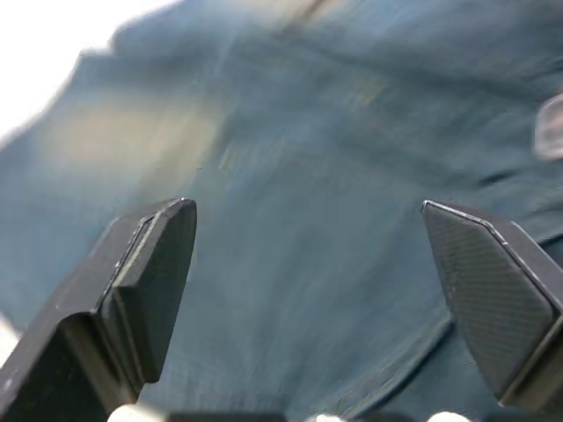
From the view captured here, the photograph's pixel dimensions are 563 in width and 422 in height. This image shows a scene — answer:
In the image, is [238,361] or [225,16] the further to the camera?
[225,16]

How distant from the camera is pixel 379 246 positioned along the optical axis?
0.181 metres

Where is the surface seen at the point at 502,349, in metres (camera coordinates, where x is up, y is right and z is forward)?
(-0.029, 0.045, 0.070)

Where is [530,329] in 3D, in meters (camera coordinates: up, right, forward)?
(-0.022, 0.045, 0.062)

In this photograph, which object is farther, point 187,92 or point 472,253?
point 187,92

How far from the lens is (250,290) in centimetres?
17.8

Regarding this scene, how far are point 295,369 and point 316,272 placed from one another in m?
0.047

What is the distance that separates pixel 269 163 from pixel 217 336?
11.4cm

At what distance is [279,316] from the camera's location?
0.544ft

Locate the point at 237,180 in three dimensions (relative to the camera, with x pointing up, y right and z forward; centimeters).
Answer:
(1.9, -2.8, 22.7)

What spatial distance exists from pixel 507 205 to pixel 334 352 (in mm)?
126

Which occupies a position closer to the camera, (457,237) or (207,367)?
(457,237)

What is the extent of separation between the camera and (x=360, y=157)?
218 millimetres

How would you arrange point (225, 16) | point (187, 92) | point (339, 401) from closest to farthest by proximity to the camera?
point (339, 401) → point (187, 92) → point (225, 16)

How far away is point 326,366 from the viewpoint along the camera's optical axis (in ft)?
0.508

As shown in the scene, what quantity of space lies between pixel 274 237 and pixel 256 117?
102 mm

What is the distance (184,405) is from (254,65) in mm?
250

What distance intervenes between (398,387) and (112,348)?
133mm

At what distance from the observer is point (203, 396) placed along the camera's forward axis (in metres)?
0.156

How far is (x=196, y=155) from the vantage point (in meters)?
0.244

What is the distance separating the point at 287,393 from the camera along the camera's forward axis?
0.152m

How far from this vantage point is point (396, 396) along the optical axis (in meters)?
0.150

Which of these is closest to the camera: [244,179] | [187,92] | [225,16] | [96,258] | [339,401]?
[96,258]
